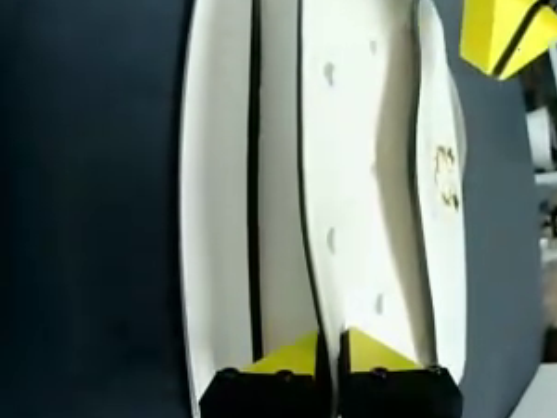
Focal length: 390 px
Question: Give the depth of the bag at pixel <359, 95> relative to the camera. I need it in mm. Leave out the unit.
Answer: 120

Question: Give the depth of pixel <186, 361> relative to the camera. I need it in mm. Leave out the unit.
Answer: 134

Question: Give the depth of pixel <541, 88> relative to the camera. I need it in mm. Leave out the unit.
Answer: 2139

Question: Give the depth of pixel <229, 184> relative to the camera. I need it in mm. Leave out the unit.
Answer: 146

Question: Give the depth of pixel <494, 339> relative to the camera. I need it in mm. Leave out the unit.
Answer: 364

